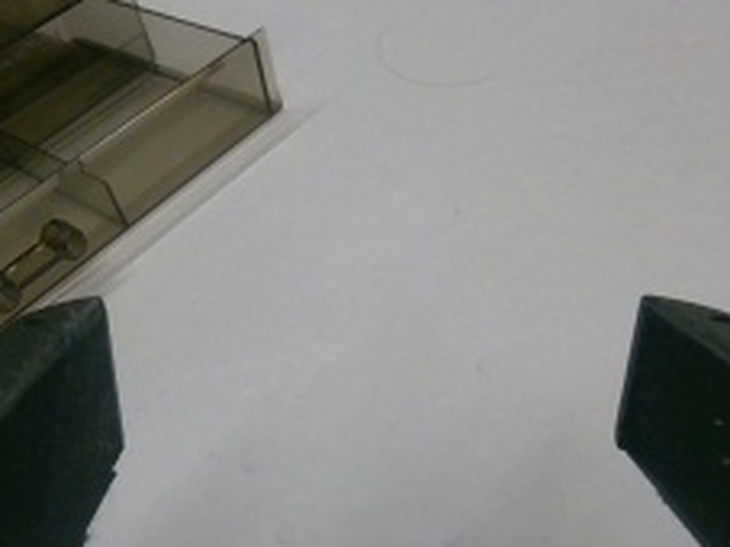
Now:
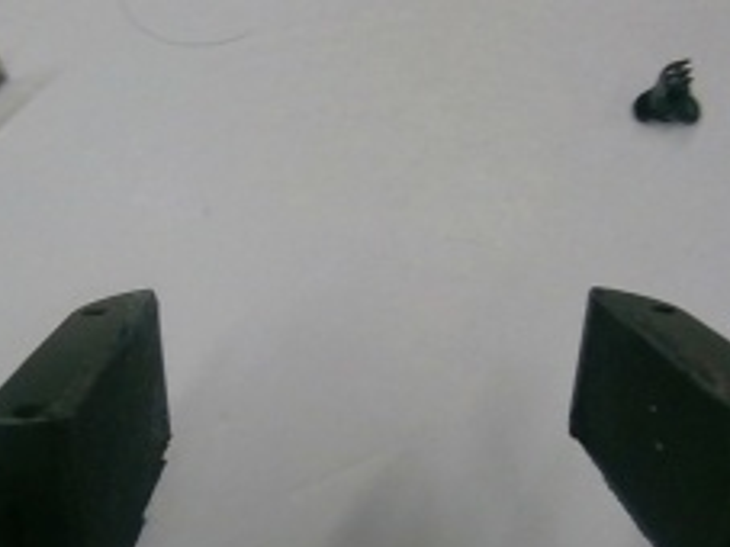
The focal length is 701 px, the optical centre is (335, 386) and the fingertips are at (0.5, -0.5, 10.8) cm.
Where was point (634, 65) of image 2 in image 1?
out of view
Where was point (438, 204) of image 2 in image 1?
[665, 214]
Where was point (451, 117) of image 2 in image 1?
[677, 144]
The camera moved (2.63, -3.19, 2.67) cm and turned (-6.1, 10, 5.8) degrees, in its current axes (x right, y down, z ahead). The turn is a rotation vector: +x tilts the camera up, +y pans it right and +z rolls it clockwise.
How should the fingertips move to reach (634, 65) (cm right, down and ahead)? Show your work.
In image 1: out of view, so can't triangulate
Estimated depth ~ 19.4 cm
Right of the camera ~ 8.4 cm
Down from the camera ~ -9.0 cm
From the fingertips = (right, down, depth) - fingertips = (8.4, -9.0, 19.4) - (0.5, -0.5, 10.8) = (7.9, -8.5, 8.6) cm
Between the fingers? no
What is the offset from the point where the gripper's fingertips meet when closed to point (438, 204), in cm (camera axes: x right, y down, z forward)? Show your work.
In image 1: (665, 214)
Lens distortion: small
Corrected for the turn = (665, 214) rotated by (6.1, -10, -5.8) degrees = (512, 120)
Shift in y = 120 - 204 = -84 px
Pixels from centre = 120 - 386 = -266 px
Depth = (focal length * move down - pixels from centre * move ahead) / shift = (701 * (-3.19) - (-266) * 2.67) / (-84) = (-2236.19 - (-710.22)) / (-84) = -1525.97 / (-84) = 18.2 cm
Right of the camera = (x - centre x) * depth / focal length = (438 - 335) * 18.2 / 701 = 2.7 cm
Down from the camera = (y - centre y) * depth / focal length = (204 - 386) * 18.2 / 701 = -4.7 cm
From the fingertips = (right, down, depth) - fingertips = (2.7, -4.7, 18.2) - (0.5, -0.5, 10.8) = (2.2, -4.2, 7.4) cm
Between the fingers? no
